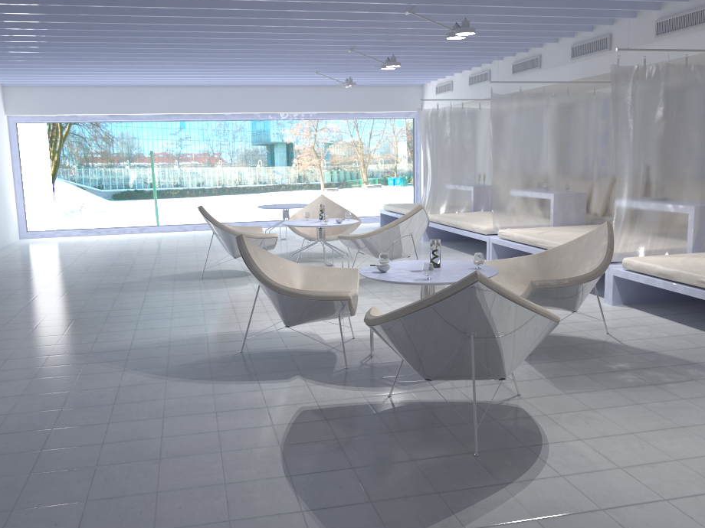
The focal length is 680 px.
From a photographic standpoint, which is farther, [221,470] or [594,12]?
[594,12]

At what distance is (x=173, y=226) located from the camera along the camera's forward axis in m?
11.7

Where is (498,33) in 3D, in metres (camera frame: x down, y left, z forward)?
(-2.47, -1.56, 7.33)

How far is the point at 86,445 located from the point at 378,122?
11.8 m

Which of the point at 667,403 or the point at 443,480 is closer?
the point at 443,480

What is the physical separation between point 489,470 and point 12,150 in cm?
1060

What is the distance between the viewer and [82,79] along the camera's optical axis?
1024 cm

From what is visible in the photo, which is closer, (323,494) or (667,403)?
(323,494)

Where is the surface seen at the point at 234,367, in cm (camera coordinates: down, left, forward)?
(62, 70, 401)

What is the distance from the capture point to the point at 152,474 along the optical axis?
266cm

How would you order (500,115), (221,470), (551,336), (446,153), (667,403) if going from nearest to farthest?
(221,470) → (667,403) → (551,336) → (500,115) → (446,153)

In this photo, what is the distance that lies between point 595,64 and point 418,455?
574 cm

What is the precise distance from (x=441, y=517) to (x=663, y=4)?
5.59 meters

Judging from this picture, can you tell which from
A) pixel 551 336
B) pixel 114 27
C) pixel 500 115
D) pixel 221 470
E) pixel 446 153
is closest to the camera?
pixel 221 470

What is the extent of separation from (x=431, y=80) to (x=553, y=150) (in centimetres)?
447

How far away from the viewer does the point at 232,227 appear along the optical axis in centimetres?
751

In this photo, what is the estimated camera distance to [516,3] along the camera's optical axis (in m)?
5.87

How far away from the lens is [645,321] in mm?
4927

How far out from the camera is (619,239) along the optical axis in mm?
5413

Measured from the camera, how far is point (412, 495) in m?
2.46

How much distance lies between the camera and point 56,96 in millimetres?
10856

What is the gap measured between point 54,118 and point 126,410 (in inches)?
358

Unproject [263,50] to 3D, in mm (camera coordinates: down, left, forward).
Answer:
(-2549, 1068, 8121)
